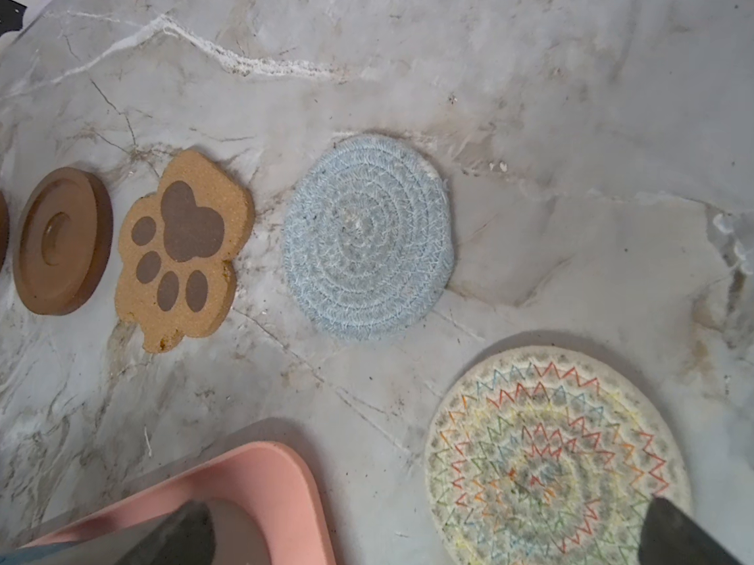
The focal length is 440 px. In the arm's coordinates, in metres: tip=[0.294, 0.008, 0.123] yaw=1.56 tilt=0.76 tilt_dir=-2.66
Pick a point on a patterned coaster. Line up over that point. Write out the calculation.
Patterned coaster: at (552, 448)
Spot straight below the gripper: (531, 444)
Gap right in the picture ≈ 0.009 m
Gap up in the picture ≈ -0.001 m
Picture right, in the arm's axes = (cos(yaw), sin(yaw)) = (cos(1.56), sin(1.56)) = (0.011, 1.000)
Picture up, in the arm's axes = (-sin(yaw), cos(yaw)) = (-1.000, 0.011)
Move = gap right × picture right + gap up × picture up = 0.009 × (0.011, 1.000) + (-0.001) × (-1.000, 0.011) = (0.001, 0.009) m
New position = tip + move = (0.294, 0.008) + (0.001, 0.009) = (0.295, 0.017) m
Length of the move = √(0.001² + 0.009²) = 0.009 m
Lined up before the move (within 0.02 m)? 0.009 < 0.02, so yes
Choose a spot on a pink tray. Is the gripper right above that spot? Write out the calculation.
Pink tray: at (258, 475)
Spot straight below the gripper: (531, 444)
Gap right in the picture ≈ -0.149 m
Gap up in the picture ≈ -0.027 m
Picture right, in the arm's axes = (cos(yaw), sin(yaw)) = (cos(1.56), sin(1.56)) = (0.011, 1.000)
Picture up, in the arm's axes = (-sin(yaw), cos(yaw)) = (-1.000, 0.011)
Move = gap right × picture right + gap up × picture up = -0.149 × (0.011, 1.000) + (-0.027) × (-1.000, 0.011) = (0.025, -0.149) m
New position = tip + move = (0.294, 0.008) + (0.025, -0.149) = (0.319, -0.141) m
Length of the move = √(0.025² + (-0.149)²) = 0.151 m
Lined up (within 0.02 m)? 0.151 ≥ 0.02, so no
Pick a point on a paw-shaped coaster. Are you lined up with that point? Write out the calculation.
Paw-shaped coaster: at (188, 226)
Spot straight below the gripper: (531, 444)
Gap right in the picture ≈ -0.215 m
Gap up in the picture ≈ 0.112 m
Picture right, in the arm's axes = (cos(yaw), sin(yaw)) = (cos(1.56), sin(1.56)) = (0.011, 1.000)
Picture up, in the arm's axes = (-sin(yaw), cos(yaw)) = (-1.000, 0.011)
Move = gap right × picture right + gap up × picture up = -0.215 × (0.011, 1.000) + 0.112 × (-1.000, 0.011) = (-0.114, -0.214) m
New position = tip + move = (0.294, 0.008) + (-0.114, -0.214) = (0.180, -0.206) m
Length of the move = √((-0.114)² + (-0.214)²) = 0.242 m
Lined up (within 0.02 m)? 0.242 ≥ 0.02, so no
